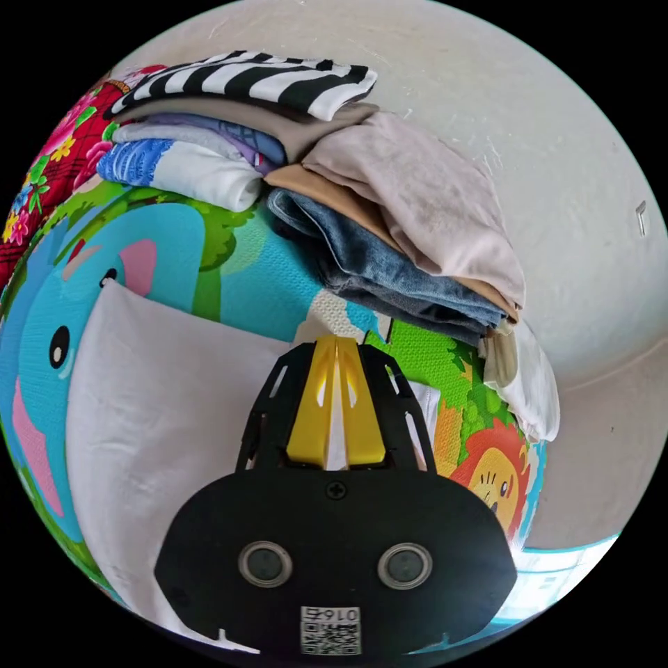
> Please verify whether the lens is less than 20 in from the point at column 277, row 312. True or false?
true
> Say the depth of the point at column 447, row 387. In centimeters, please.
30.6 cm
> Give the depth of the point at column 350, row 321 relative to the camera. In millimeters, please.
278 mm
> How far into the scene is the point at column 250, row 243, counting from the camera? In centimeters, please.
26.0 cm
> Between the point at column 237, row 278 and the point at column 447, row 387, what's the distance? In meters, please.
0.373 m
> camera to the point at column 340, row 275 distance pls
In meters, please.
0.236 m
